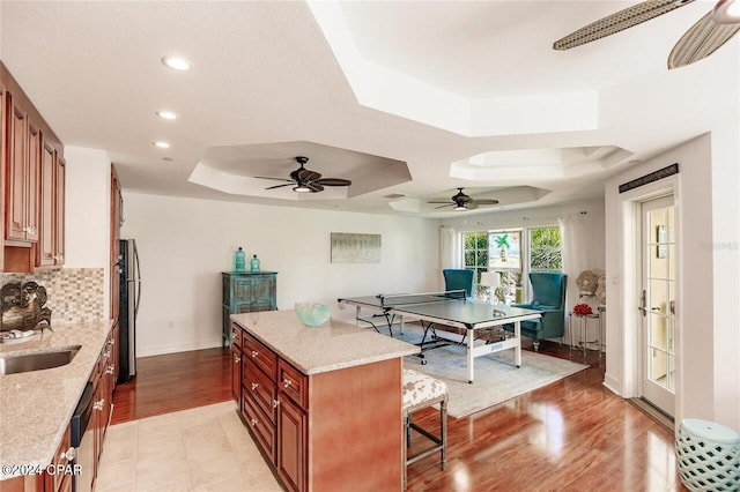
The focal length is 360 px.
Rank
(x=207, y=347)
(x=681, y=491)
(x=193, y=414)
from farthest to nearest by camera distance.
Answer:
(x=207, y=347)
(x=193, y=414)
(x=681, y=491)

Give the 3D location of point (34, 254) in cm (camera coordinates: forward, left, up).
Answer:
(212, 197, -5)

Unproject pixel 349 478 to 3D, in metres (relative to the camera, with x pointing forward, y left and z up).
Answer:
(1.95, 0.11, -1.26)

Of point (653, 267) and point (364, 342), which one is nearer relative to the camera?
point (364, 342)

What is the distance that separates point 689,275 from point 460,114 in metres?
2.14

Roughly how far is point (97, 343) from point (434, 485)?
231 centimetres

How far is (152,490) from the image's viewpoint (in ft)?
7.39

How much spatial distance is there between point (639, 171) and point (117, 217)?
5322 millimetres

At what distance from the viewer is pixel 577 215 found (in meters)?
5.66

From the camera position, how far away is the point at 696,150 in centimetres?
270

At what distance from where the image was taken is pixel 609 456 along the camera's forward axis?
2.60 m

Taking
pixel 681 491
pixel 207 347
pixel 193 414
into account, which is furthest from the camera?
pixel 207 347

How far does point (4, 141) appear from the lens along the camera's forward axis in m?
1.65

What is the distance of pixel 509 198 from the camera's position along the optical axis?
235 inches

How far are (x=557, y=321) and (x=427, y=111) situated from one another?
4.52 m

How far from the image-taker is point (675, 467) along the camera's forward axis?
8.13 feet

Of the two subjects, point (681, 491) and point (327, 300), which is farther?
point (327, 300)

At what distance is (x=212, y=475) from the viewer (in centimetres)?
240

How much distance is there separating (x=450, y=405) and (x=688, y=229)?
2456 millimetres

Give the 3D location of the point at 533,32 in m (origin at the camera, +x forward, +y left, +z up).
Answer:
(1.84, -0.83, 1.08)

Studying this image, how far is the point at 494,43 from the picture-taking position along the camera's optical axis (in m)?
1.92

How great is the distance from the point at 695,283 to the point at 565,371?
7.11 feet

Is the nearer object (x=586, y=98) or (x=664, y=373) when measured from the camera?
(x=586, y=98)
